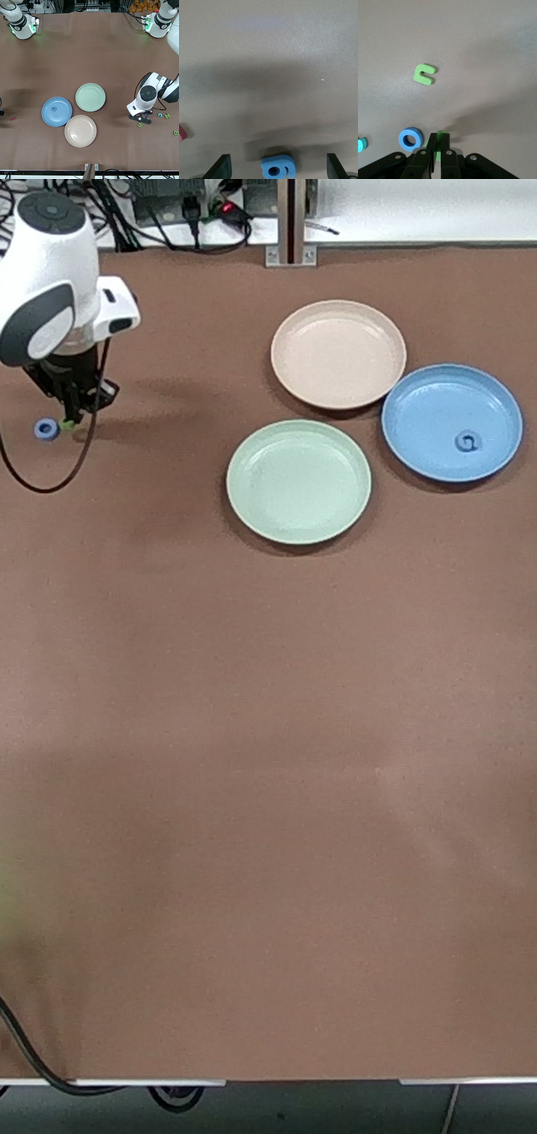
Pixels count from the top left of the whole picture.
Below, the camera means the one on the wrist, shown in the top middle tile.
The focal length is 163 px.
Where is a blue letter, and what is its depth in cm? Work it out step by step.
Pixel: (278, 167)
Edge pixels: (262, 171), (295, 164)
Size in pixels = √((295 - 262)² + (171 - 164)²) = 34 px
Real size ≈ 3.3 cm
Depth = focal length · real size / size in pixels = 163 · 3.3 / 34 = 15.8 cm
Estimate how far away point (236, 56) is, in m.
0.143
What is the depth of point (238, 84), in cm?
14.8
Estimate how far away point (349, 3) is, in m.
0.138
